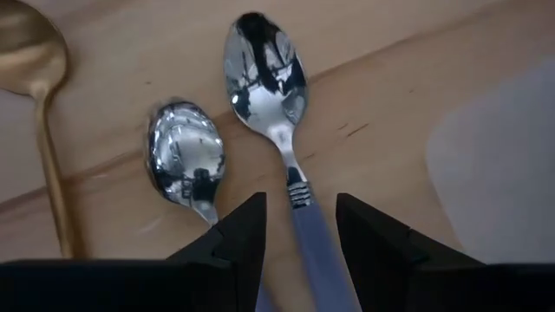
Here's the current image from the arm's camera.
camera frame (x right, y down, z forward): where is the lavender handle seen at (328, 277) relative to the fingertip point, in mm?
[11, 32, 10]
